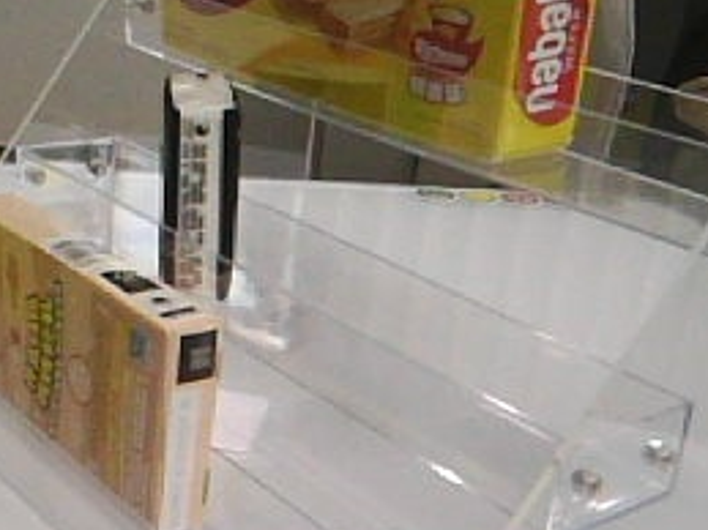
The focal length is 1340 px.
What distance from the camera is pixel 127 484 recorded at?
0.48 m

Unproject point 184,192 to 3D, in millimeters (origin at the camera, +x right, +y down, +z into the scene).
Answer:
(-61, -26, 485)

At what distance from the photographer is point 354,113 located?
1.637 feet

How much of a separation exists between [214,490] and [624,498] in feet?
0.60

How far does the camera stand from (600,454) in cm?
37.5

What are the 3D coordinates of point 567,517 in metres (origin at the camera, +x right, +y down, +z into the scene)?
(0.057, 0.068, 0.372)

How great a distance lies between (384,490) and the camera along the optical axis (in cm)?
53.7

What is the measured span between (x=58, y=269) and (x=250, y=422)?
0.12 meters

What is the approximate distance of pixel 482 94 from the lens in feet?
1.48

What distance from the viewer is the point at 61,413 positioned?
50.8cm

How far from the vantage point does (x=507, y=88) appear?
447mm

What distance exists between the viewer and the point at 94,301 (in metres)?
0.48

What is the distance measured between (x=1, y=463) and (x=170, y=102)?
156mm

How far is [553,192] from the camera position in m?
0.45

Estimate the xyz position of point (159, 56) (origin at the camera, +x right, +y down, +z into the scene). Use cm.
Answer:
(-8.3, -9.0, 58.1)
